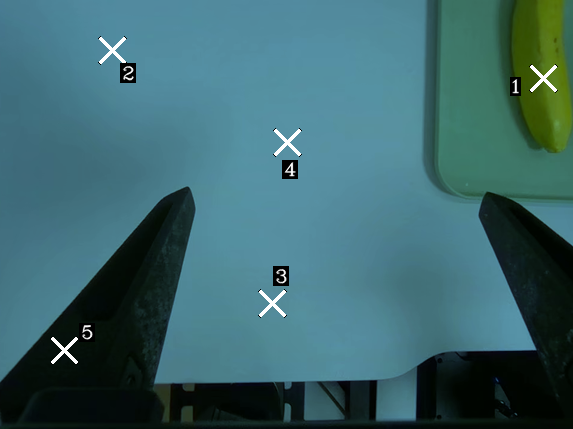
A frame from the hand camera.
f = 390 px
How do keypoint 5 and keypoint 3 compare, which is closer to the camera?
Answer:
Keypoint 5
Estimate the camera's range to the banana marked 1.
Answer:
Roughly 0.323 meters
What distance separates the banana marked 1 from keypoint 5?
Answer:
Roughly 0.393 meters
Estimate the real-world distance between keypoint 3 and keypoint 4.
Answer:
Roughly 0.142 meters
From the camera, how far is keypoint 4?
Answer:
Roughly 0.342 meters
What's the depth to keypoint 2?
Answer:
Roughly 0.334 meters
